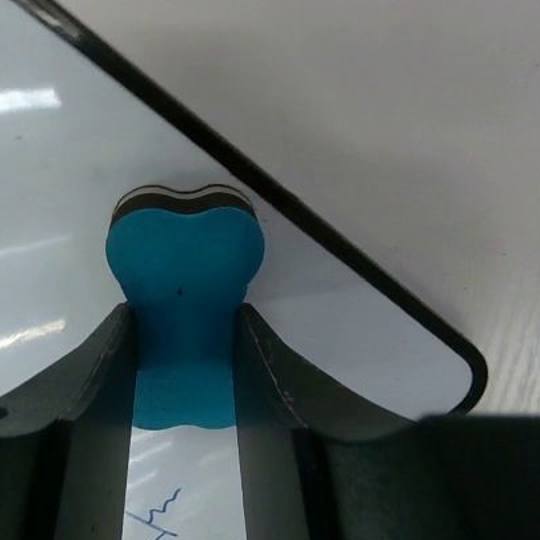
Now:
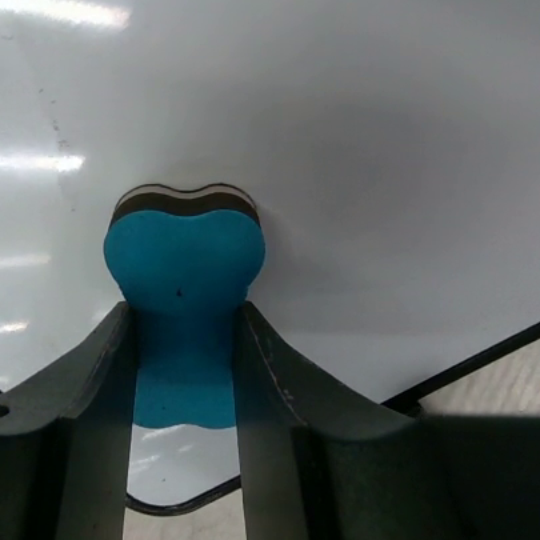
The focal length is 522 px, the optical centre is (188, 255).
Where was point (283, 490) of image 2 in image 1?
on the gripper
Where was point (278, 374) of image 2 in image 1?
on the gripper
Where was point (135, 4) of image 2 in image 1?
out of view
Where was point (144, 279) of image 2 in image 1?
moved
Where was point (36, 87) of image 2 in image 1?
out of view
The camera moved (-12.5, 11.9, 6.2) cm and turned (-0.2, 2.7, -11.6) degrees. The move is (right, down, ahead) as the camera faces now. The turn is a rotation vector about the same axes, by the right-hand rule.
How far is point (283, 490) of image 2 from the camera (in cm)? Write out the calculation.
In image 1: it moves with the camera, so can't triangulate
Depth ≈ 6.4 cm
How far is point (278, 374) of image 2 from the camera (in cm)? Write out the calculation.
In image 1: it moves with the camera, so can't triangulate
Depth ≈ 9.2 cm
